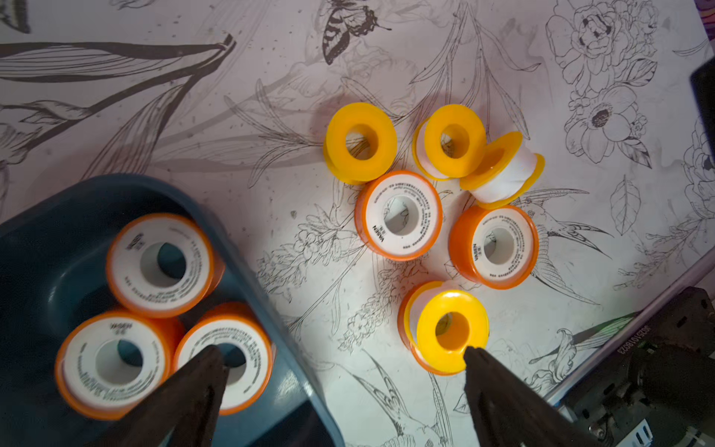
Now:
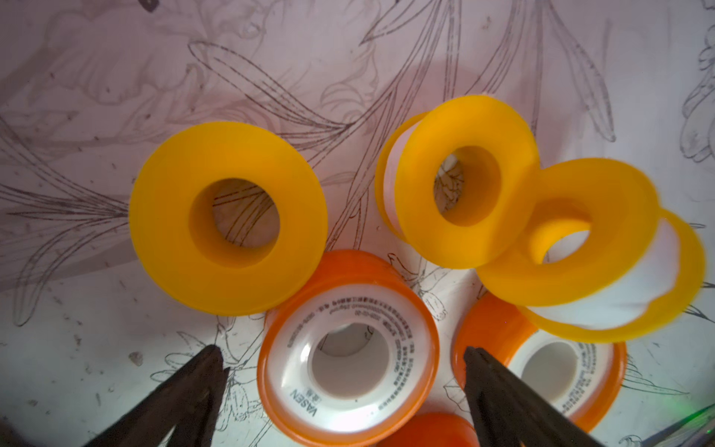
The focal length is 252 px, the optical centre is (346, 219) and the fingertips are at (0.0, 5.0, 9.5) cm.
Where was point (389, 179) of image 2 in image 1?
[420, 140]
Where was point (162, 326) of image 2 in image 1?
[308, 199]
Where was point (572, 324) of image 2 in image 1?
[497, 200]
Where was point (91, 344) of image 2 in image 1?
[275, 203]
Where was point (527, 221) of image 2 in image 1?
[481, 160]
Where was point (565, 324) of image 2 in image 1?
[495, 201]
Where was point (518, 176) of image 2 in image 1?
[477, 139]
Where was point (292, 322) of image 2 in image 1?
[377, 190]
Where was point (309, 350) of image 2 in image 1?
[383, 206]
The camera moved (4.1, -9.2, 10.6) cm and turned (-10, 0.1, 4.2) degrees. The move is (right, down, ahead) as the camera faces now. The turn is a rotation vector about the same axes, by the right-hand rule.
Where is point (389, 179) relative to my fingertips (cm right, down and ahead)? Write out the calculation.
In image 1: (420, 140)
Lens distortion: small, but non-square pixels can throw off triangulation
Depth by eye ~ 9.5 cm
Right of the camera = (x - centre x) * depth / focal length = (389 - 346) * 9.5 / 252 = 1.6 cm
Down from the camera = (y - centre y) * depth / focal length = (179 - 219) * 9.5 / 252 = -1.5 cm
Offset = (right, down, depth) - fingertips = (1.6, -1.5, 9.5) - (0.0, 5.0, 9.5) = (1.6, -6.5, 0.0) cm
Would closing now pinch that exact spot? no
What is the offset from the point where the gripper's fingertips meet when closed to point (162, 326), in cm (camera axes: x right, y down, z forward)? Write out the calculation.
In image 1: (308, 199)
Lens distortion: small
Without the rotation = (308, 199) rotated by (10, -0.1, -4.2) degrees = (303, 157)
Disparity in y = 157 - 326 = -169 px
Pixels from centre = 157 - 219 = -62 px
Depth = (focal length * move down - pixels from centre * move ahead) / disparity = (252 * (-9.2) - (-62) * 10.6) / (-169) = (-2318.4 - (-657.2)) / (-169) = -1661.2 / (-169) = 9.8 cm
Right of the camera ~ -7.2 cm
Down from the camera ~ 3.9 cm
Offset = (right, down, depth) - fingertips = (-7.2, 3.9, 9.8) - (0.0, 5.0, 9.5) = (-7.2, -1.1, 0.3) cm
Would closing now pinch that exact spot? no
